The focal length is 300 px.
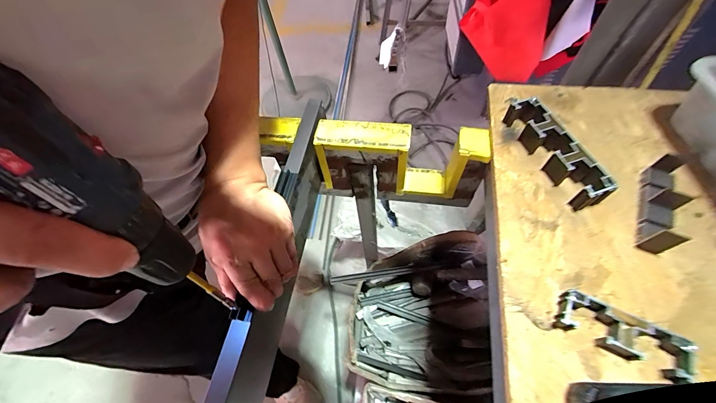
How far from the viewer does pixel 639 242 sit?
0.282 m

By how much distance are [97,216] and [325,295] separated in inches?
43.72

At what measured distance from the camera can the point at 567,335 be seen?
25.0 centimetres

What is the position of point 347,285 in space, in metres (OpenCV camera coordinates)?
(-0.040, 0.326, 1.174)

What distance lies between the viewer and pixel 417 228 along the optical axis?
1019 millimetres

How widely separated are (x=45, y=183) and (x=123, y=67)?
0.094 m

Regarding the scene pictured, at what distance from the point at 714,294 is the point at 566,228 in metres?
0.119

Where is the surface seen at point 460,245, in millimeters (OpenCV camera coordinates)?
(279, 120, 819)

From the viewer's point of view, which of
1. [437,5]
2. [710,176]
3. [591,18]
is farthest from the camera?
[437,5]

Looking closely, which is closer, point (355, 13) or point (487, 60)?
point (487, 60)

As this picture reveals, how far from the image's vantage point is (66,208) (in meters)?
0.145

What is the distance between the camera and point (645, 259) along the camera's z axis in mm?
279

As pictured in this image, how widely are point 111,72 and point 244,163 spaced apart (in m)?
0.147

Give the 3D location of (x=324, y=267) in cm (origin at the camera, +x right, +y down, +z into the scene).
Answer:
(-13.7, 27.3, 123.9)

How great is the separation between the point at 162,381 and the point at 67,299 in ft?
3.416

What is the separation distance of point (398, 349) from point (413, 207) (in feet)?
1.567

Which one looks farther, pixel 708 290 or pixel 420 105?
pixel 420 105

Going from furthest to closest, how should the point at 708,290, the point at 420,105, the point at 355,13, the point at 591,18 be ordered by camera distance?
the point at 355,13 → the point at 420,105 → the point at 591,18 → the point at 708,290

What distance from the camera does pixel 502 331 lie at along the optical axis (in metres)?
0.264

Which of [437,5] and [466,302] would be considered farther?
[437,5]

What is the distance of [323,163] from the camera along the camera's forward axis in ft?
1.429

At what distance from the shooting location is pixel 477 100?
5.103ft

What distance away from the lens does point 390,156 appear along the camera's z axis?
39.9 centimetres
